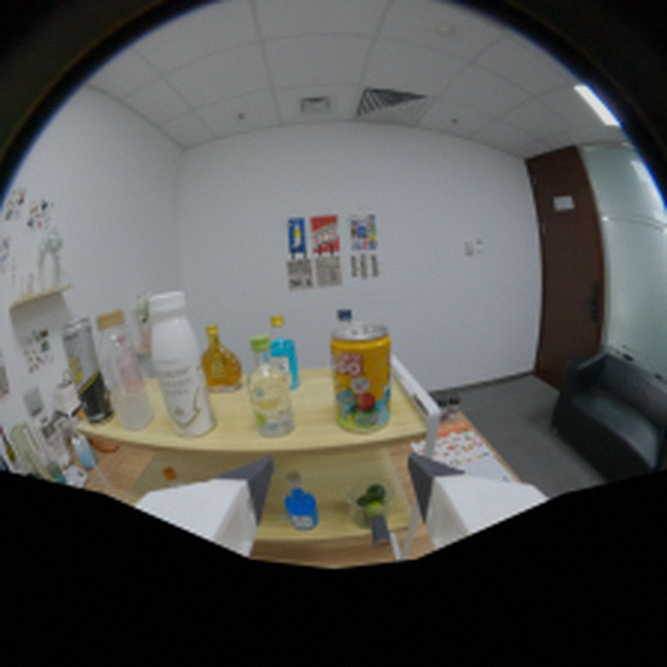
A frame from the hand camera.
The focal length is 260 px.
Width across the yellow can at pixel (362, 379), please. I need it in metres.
That'd be about 0.047 meters.
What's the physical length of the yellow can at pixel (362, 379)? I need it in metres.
0.099 meters, roughly.
